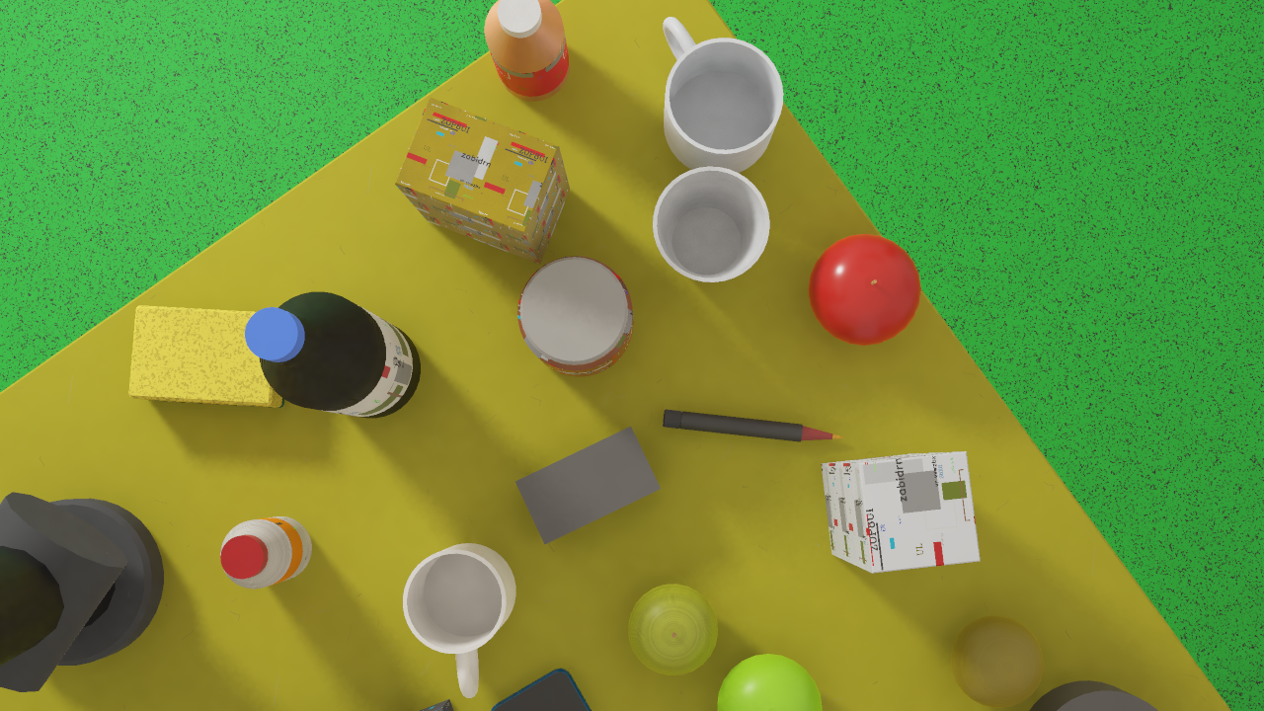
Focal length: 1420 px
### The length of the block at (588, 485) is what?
3.7 in

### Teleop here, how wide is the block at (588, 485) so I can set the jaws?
2.0 in

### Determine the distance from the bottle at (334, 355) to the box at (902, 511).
14.5 in

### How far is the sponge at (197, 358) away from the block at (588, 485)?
12.1 in

